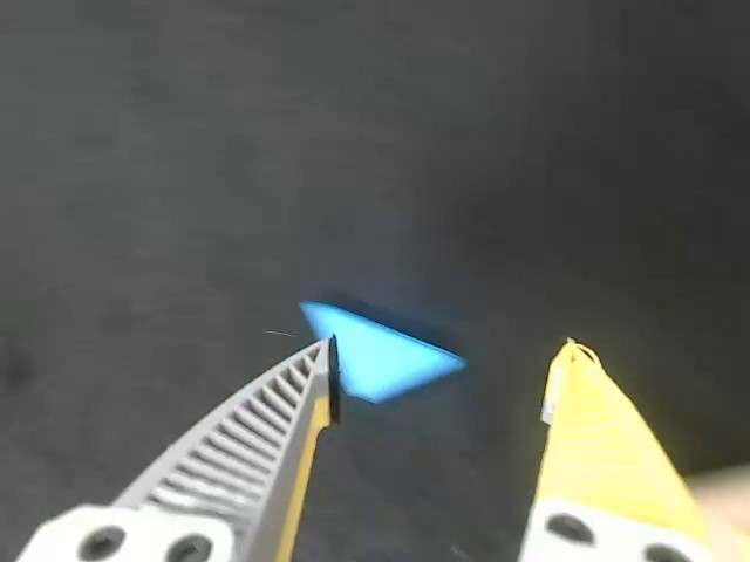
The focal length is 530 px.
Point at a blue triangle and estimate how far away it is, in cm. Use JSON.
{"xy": [375, 357], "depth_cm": 16.4}
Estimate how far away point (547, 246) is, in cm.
16.1
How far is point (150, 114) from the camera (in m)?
0.183
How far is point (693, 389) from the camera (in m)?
0.156
